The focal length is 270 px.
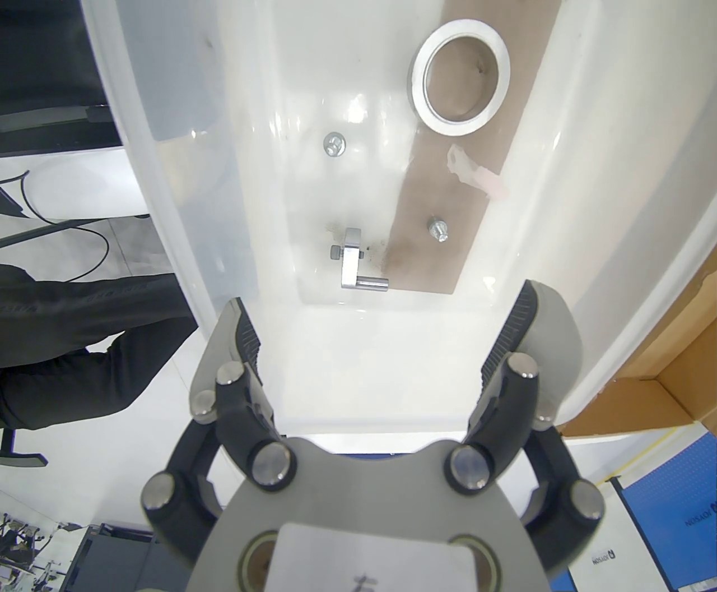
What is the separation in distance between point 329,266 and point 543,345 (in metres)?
0.15

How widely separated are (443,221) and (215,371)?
160 millimetres

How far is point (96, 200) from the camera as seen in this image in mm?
479

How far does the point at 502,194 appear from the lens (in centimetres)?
17.8

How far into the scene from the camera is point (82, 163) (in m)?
0.42

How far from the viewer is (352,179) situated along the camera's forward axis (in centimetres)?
16.5

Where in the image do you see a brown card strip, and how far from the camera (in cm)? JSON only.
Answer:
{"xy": [425, 264], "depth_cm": 20.6}

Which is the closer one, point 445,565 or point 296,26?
point 445,565

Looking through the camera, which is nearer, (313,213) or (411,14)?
(411,14)

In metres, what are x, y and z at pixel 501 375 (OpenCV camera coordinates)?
(0.039, 0.028, 0.078)

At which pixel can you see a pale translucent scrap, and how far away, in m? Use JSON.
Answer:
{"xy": [475, 172], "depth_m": 0.168}

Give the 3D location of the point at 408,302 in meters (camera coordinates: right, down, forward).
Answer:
(0.036, 0.018, 0.226)

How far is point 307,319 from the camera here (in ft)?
0.75

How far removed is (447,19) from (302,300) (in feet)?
0.63

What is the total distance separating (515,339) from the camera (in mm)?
88

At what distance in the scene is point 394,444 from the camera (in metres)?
0.39

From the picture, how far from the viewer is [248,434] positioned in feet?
0.22

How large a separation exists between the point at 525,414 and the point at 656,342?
34.3 centimetres

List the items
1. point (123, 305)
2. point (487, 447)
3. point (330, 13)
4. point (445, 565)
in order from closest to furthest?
point (445, 565) → point (487, 447) → point (330, 13) → point (123, 305)

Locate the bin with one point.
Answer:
(185, 111)
